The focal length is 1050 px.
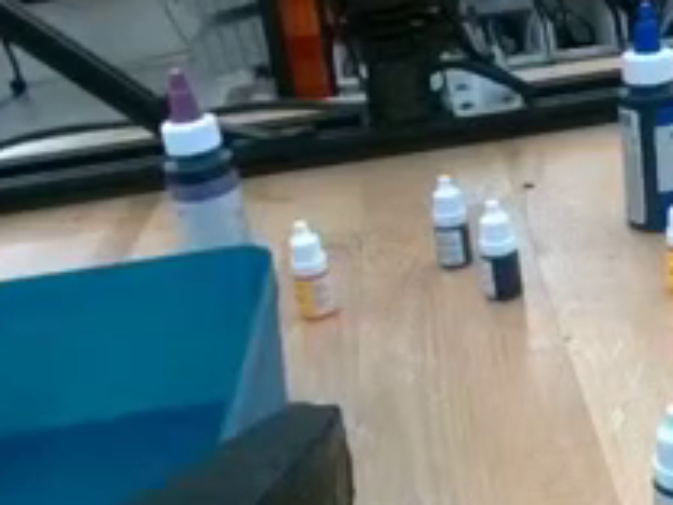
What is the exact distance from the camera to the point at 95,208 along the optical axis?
757 mm

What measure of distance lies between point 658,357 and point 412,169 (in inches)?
12.18

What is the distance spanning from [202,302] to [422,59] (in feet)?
1.02

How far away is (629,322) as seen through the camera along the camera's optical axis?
0.46 meters

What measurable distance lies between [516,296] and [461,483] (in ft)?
0.49

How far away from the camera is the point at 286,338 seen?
0.52 metres

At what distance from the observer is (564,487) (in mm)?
365

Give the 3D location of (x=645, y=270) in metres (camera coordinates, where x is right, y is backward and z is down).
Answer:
(0.154, -0.507, 0.009)

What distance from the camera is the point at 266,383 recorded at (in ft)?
1.37

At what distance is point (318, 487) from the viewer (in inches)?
3.64

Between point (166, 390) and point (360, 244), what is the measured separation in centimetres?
15.6

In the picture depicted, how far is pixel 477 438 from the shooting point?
40.4 cm

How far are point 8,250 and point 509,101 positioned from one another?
0.34 m

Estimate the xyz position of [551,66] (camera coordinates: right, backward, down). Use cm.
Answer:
(17.5, -83.4, -15.1)

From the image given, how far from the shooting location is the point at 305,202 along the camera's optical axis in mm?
688

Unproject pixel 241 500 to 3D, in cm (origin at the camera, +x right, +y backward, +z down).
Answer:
(-0.7, -8.0, 1.8)

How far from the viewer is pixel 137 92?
0.77 meters
